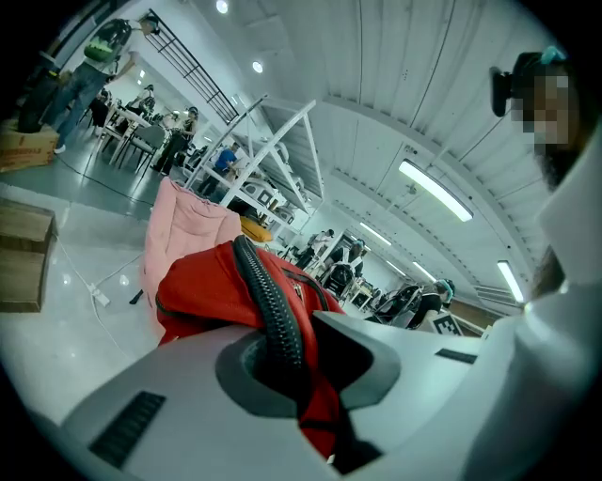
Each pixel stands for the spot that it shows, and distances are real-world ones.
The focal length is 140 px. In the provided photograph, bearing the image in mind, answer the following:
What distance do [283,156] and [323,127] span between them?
1591 mm

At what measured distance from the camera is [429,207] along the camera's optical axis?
2160 mm

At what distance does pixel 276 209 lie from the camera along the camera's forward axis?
2643mm

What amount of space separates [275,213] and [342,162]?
197.1 cm

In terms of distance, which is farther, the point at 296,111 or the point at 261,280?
the point at 296,111

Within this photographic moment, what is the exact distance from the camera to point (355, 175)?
10.163 feet

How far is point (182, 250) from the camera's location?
0.714 m

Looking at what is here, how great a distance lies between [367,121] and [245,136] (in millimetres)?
1570

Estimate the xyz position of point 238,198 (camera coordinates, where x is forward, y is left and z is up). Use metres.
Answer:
(1.902, 0.913, 0.611)

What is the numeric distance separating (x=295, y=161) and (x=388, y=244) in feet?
13.059

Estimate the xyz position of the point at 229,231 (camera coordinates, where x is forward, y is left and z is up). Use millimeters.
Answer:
(999, 540, 71)

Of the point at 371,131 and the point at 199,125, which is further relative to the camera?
the point at 199,125

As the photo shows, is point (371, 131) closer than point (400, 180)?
Yes

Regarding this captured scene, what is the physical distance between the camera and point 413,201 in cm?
238.8

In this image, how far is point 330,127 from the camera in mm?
2150

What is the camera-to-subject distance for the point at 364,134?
1871 millimetres

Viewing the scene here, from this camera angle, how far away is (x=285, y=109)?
1011 mm

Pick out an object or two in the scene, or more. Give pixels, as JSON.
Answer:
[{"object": "glossy floor", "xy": [47, 311]}]
